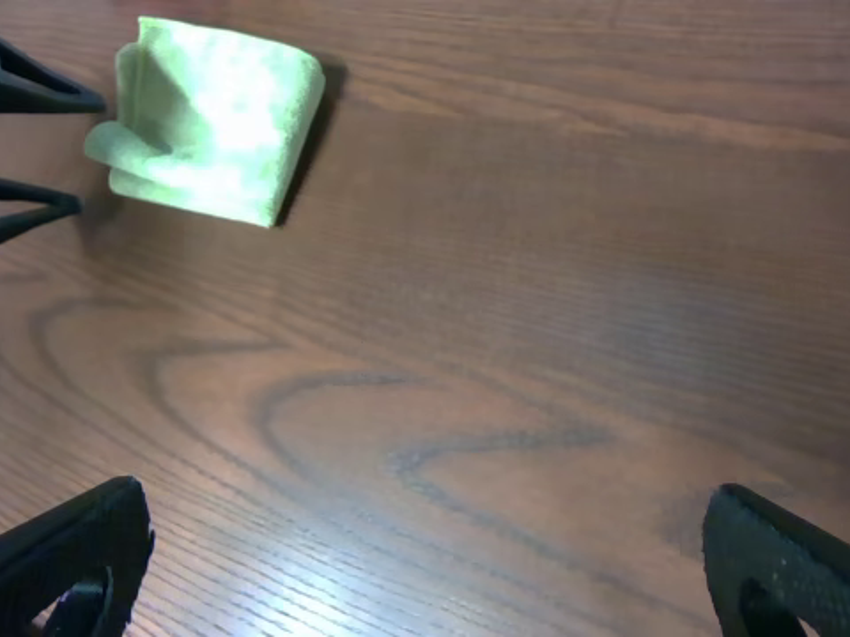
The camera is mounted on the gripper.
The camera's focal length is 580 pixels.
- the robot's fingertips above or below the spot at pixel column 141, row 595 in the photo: above
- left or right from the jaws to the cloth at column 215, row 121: left
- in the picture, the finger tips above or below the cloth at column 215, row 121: below
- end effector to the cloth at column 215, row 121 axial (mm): 338
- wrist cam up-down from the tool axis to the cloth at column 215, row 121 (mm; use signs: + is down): -30
